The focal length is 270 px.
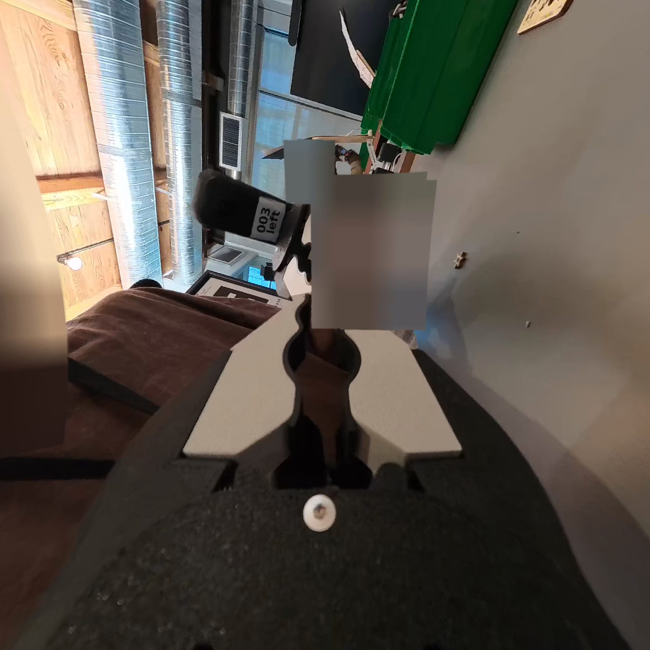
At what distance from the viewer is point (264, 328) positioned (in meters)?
0.106

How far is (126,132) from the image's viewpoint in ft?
7.948

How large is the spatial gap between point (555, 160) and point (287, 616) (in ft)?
0.770

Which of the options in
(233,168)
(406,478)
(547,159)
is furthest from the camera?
(233,168)

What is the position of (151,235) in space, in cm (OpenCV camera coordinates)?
(-194.9, -101.2, 306.9)

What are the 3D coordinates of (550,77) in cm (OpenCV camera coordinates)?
(16.0, -17.5, 19.3)

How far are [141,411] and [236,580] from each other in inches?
10.23

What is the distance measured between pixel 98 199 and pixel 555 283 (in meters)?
3.858

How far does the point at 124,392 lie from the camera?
244 mm

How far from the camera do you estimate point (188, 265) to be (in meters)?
3.823

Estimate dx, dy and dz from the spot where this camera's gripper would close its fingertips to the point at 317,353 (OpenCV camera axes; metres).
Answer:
(-0.010, 0.058, 0.248)

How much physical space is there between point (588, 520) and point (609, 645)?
0.076 meters

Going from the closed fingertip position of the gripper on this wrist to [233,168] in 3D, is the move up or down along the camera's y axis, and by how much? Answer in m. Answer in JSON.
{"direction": "up", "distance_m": 2.393}

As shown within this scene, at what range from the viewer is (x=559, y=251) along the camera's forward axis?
140 mm

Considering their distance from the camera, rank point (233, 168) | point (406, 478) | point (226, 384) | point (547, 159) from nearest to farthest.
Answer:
point (406, 478) < point (226, 384) < point (547, 159) < point (233, 168)

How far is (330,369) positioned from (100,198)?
12.077ft

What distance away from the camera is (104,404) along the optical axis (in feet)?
0.798

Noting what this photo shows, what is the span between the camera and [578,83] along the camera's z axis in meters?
0.162

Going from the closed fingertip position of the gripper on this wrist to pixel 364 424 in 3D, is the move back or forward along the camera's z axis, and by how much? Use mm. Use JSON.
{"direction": "back", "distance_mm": 82}

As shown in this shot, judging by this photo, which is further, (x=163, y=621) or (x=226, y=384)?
(x=226, y=384)

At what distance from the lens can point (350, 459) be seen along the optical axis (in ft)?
0.821

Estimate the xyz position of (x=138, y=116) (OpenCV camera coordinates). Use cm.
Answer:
(-170.1, -190.2, 249.0)

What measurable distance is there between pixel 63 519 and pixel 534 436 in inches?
11.63

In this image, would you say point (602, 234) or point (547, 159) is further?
point (547, 159)

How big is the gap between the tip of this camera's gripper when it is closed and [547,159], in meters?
0.166

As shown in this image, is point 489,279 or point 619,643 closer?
point 619,643

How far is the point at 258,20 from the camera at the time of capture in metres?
3.787
